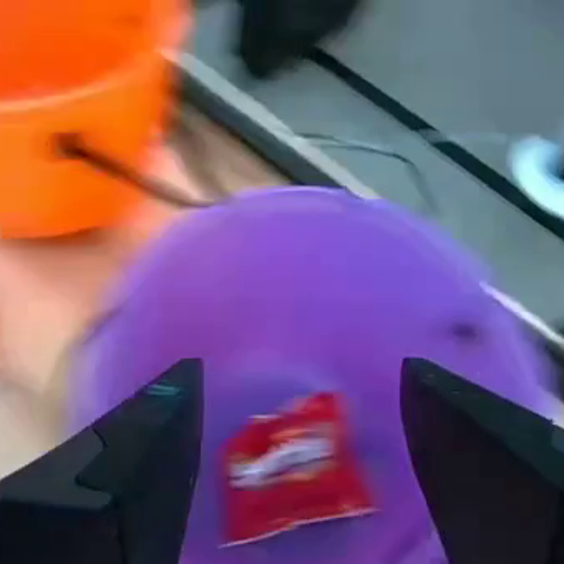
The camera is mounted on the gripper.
Does the red packet measure over 20 centimetres across? Write 1 for yes and 0 for no. Answer: 0
Which 3D move takes the red packet at (291, 473) to the purple bucket at (302, 287), stated as camera left/right, up/down and forward/back distances? Give it in cm. Answer: 0.6 centimetres right / 9.8 centimetres up / 0.3 centimetres back.
